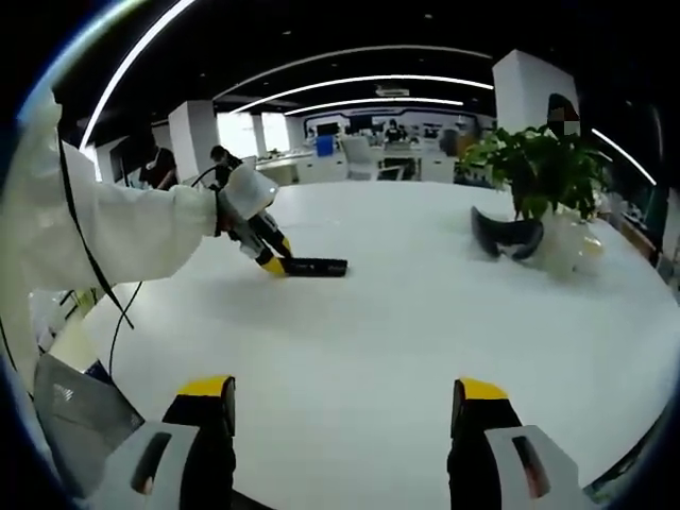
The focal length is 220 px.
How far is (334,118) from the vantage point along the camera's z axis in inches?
180.17

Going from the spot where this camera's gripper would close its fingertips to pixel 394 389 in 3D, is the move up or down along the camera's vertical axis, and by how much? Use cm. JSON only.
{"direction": "down", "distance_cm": 6.4}

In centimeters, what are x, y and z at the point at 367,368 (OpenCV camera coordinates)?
(2.8, 10.5, 23.2)

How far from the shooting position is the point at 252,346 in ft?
0.89

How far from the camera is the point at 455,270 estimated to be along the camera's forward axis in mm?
364

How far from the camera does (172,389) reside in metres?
0.20

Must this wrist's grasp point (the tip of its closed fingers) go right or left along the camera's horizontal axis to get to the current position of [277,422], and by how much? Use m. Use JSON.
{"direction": "left", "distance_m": 0.076}

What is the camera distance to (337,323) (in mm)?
295

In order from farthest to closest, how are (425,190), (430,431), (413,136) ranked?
(413,136) > (425,190) > (430,431)

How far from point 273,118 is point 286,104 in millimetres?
508

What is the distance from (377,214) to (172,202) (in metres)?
0.53

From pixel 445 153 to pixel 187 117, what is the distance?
3.75 m

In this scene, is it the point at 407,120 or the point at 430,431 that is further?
the point at 407,120

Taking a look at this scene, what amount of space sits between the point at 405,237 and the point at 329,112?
5.64 meters

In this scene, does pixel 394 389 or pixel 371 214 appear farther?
pixel 371 214

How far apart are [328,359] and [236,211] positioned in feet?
0.79

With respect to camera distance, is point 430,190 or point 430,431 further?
point 430,190

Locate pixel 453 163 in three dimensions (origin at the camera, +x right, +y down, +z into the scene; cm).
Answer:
(121.5, -120.5, 202.0)

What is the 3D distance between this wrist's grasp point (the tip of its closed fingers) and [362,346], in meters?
0.14

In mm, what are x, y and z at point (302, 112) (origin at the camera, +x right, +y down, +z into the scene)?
(-1003, -4090, 4552)

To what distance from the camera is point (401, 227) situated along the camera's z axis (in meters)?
0.53

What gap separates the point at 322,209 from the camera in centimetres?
71.4

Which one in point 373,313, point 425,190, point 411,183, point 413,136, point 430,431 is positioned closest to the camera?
point 430,431

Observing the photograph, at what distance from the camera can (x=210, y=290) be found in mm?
392

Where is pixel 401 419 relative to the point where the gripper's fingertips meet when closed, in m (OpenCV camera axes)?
(0.045, 0.084, 0.049)

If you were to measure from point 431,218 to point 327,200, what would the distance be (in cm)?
40.3

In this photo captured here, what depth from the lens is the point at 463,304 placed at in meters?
0.29
